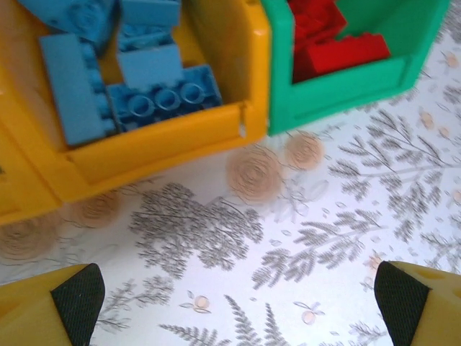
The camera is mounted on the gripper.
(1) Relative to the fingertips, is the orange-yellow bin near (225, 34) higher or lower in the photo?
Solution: higher
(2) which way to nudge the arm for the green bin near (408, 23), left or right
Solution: right
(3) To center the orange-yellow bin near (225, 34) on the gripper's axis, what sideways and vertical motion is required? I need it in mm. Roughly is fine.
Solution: left: 7, up: 74
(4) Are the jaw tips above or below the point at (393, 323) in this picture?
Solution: above
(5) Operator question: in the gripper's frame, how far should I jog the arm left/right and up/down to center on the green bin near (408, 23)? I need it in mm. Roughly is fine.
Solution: right: 115, up: 81
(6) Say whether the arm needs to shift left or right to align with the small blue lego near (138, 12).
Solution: left
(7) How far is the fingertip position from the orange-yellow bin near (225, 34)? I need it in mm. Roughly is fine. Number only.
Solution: 134
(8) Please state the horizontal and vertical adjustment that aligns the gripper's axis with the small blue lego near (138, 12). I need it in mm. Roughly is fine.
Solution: left: 59, up: 86
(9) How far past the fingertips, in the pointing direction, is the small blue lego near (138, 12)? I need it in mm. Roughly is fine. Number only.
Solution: 122
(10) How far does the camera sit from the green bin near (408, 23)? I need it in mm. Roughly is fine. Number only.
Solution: 185
